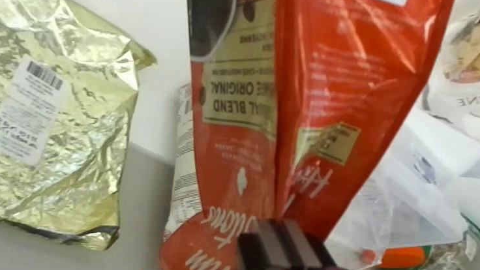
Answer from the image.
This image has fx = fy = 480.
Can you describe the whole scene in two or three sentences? A shiny red Tim Hortons bag marked "Original Blend" appears upside down in the middle, with dark gripper parts in front of its lower edge. To the left lies a crumpled gold foil bag with a white barcode label. Clear and white plastic packaging is piled on the right, with something orange near the bottom.
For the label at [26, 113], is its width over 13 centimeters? No
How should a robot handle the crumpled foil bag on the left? Pinch a raised fold gently.
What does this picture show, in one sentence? A red Tim Hortons bag is seen upside down among other packaging, including a gold foil bag with a barcode label.
